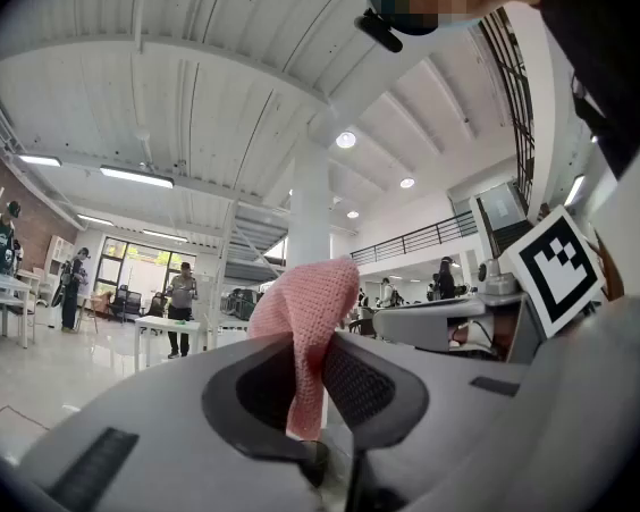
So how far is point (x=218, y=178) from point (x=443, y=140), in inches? around 217.2 inches
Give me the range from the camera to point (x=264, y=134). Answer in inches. around 63.6 inches
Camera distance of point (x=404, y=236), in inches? around 245.1 inches
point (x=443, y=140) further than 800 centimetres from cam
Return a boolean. false
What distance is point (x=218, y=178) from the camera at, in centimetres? around 221.5 centimetres
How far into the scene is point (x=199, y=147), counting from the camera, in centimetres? around 160.7 centimetres
